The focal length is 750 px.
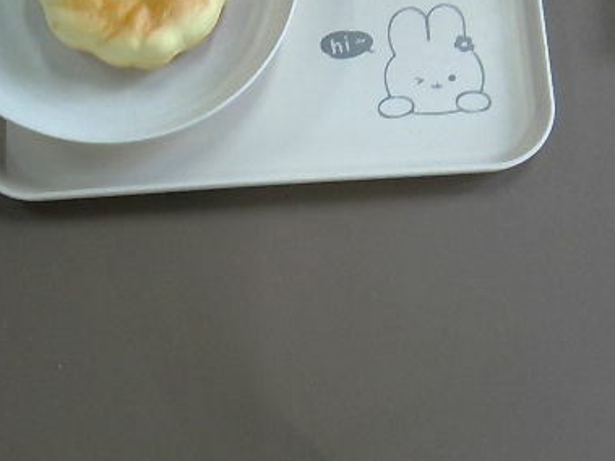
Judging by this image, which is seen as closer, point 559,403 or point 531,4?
point 559,403

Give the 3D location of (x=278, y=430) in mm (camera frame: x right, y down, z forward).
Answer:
(-15, 101, 371)

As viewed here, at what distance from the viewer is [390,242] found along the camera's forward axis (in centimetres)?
39.5

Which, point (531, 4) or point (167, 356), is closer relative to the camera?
point (167, 356)

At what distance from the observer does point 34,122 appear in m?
0.375

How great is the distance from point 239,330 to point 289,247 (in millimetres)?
51

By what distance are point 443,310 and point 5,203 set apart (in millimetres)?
239

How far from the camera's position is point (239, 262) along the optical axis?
1.284 feet

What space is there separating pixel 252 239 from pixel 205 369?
2.83 inches

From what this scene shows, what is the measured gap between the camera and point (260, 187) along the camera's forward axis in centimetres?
40.1

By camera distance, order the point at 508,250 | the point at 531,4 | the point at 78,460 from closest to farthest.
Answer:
the point at 78,460
the point at 508,250
the point at 531,4

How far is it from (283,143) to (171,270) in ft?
0.296

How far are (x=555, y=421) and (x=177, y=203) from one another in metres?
0.222

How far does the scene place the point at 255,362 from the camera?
14.93 inches

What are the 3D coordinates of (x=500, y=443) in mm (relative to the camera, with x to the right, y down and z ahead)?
(95, 106, 372)

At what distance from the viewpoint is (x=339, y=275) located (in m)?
0.390

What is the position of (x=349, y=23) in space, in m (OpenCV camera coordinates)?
(0.023, -0.114, 0.422)

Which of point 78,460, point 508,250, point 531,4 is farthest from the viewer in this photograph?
point 531,4

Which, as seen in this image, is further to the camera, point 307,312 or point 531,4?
point 531,4

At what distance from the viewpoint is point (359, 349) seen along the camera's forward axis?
382mm

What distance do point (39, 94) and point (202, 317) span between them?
0.147m

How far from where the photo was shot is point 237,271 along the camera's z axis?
1.279ft

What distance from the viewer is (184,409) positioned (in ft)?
1.223
